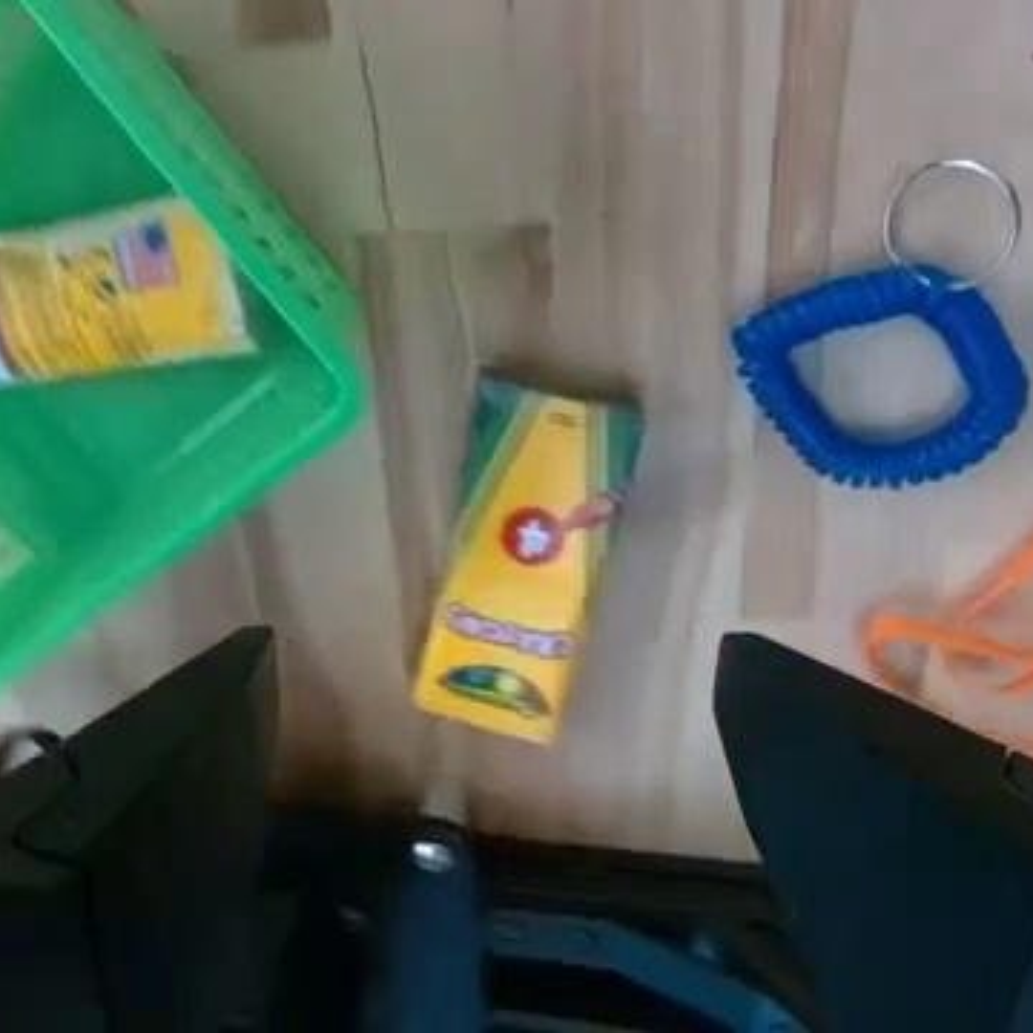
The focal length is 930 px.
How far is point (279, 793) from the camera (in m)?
0.30
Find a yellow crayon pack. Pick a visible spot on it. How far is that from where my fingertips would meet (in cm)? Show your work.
Where the fingertips would meet: at (494, 686), depth ≈ 11.0 cm
Yellow crayon pack: at (552, 457), depth ≈ 21.0 cm
Ahead = object depth − fingertip depth = 21.0 − 11.0 = 10.0 cm
Right of the fingertips ≈ 2.2 cm
Down from the fingertips ≈ -3.4 cm
Distance = √(ahead² + right² + down²) = √(10.0² + 2.2² + (-3.4)²) = 10.8 cm
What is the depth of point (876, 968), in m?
0.08
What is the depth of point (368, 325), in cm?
21.9
